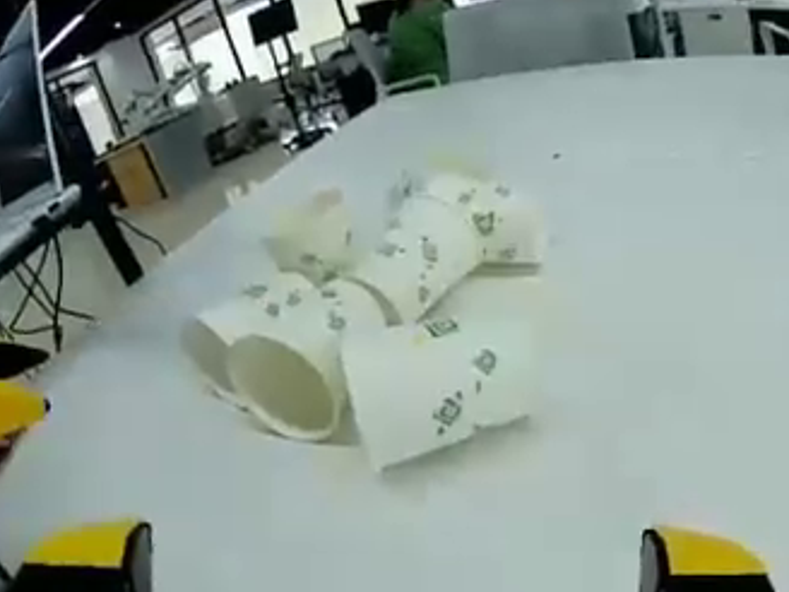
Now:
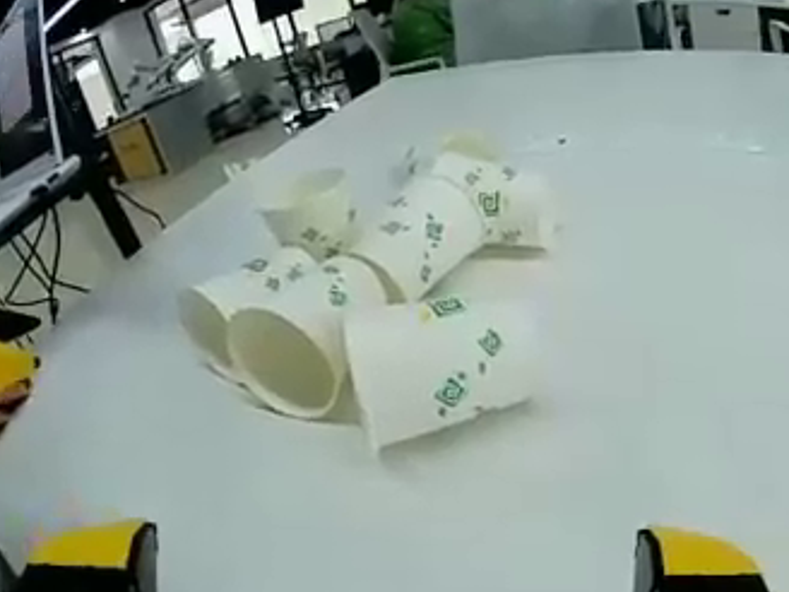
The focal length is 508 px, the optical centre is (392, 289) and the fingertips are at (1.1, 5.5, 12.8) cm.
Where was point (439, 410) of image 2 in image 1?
[438, 430]
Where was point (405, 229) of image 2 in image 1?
[401, 252]
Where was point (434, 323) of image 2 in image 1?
[431, 344]
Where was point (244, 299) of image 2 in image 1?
[244, 326]
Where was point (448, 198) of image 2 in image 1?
[443, 219]
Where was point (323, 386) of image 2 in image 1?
[324, 409]
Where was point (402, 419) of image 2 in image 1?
[402, 440]
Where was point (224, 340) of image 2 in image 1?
[226, 366]
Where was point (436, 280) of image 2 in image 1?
[433, 300]
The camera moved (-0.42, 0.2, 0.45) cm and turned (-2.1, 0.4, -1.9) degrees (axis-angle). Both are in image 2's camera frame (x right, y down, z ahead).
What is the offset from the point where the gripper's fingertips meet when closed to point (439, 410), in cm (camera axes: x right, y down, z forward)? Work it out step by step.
Same point in image 1: (438, 430)
Lens distortion: small
Without the rotation = (438, 430) rotated by (2.1, -0.4, 1.9) degrees = (430, 411)
Parallax in x = 430 − 439 = -9 px, too small to triangulate
Estimated depth ≈ 21.8 cm
Right of the camera = (x − centre x) × depth ÷ focal length = (439 − 392) × 21.8 ÷ 508 = 2.0 cm
Down from the camera = (y − centre y) × depth ÷ focal length = (410 − 289) × 21.8 ÷ 508 = 5.2 cm
Offset = (right, down, depth) − fingertips = (2.0, 5.2, 21.8) − (1.1, 5.5, 12.8) = (0.9, -0.3, 9.0) cm
Is that point where the fingertips would close? no
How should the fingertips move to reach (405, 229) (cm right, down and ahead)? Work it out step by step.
Same point in image 1: (401, 252)
Lens distortion: small
Without the rotation = (401, 252) rotated by (2.1, -0.4, 1.9) degrees = (399, 233)
Parallax in x = 399 − 405 = -6 px, too small to triangulate
Estimated depth ≈ 32.6 cm
Right of the camera = (x − centre x) × depth ÷ focal length = (405 − 392) × 32.6 ÷ 508 = 0.8 cm
Down from the camera = (y − centre y) × depth ÷ focal length = (229 − 289) × 32.6 ÷ 508 = -3.9 cm
Offset = (right, down, depth) − fingertips = (0.8, -3.9, 32.6) − (1.1, 5.5, 12.8) = (-0.3, -9.4, 19.8) cm
Is that point where the fingertips would close? no
